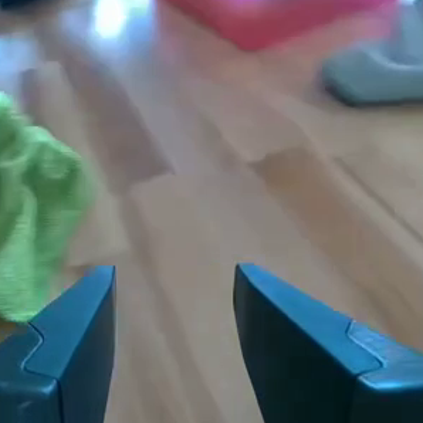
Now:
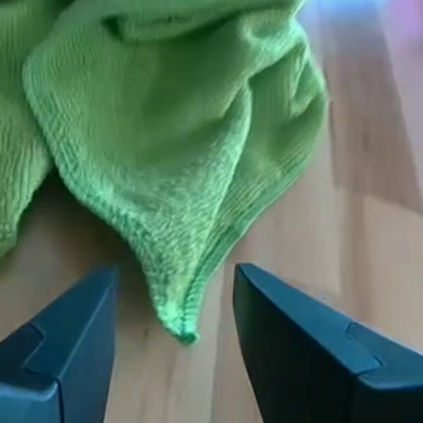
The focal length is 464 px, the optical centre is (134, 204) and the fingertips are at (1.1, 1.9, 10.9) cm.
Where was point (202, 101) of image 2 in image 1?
out of view
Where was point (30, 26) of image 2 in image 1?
out of view
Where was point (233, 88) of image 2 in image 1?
[10, 193]
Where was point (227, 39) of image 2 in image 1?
out of view
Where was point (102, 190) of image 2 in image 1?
out of view
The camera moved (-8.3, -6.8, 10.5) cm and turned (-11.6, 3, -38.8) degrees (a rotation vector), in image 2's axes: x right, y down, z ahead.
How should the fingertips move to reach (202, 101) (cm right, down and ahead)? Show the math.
Match in image 1: out of view, so can't triangulate
Estimated depth ≈ 15.6 cm
Right of the camera = (x − centre x) × depth ÷ focal length = (202 − 134) × 15.6 ÷ 464 = 2.3 cm
Down from the camera = (y − centre y) × depth ÷ focal length = (101 − 204) × 15.6 ÷ 464 = -3.5 cm
From the fingertips = (right, down, depth) − fingertips = (2.3, -3.5, 15.6) − (1.1, 1.9, 10.9) = (1.2, -5.4, 4.7) cm
Would the fingertips close on that exact spot? no
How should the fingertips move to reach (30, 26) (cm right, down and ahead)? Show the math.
Match in image 1: out of view, so can't triangulate
Estimated depth ≈ 14.8 cm
Right of the camera = (x − centre x) × depth ÷ focal length = (30 − 134) × 14.8 ÷ 464 = -3.3 cm
Down from the camera = (y − centre y) × depth ÷ focal length = (26 − 204) × 14.8 ÷ 464 = -5.7 cm
From the fingertips = (right, down, depth) − fingertips = (-3.3, -5.7, 14.8) − (1.1, 1.9, 10.9) = (-4.4, -7.6, 3.9) cm
Would the fingertips close on that exact spot? no
